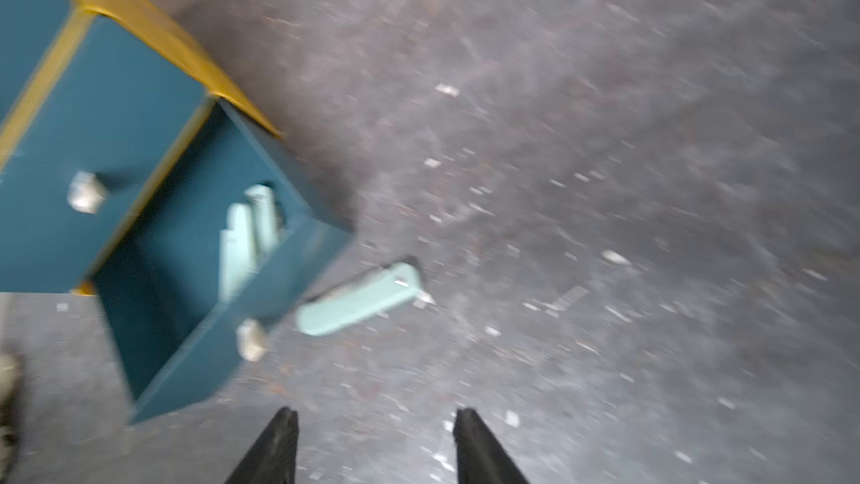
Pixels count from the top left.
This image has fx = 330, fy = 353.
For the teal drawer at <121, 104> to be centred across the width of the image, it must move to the right.
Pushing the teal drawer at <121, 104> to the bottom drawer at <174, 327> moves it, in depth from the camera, farther
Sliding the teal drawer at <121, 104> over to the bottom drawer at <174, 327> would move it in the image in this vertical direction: down.
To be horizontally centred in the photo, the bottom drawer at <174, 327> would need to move right.
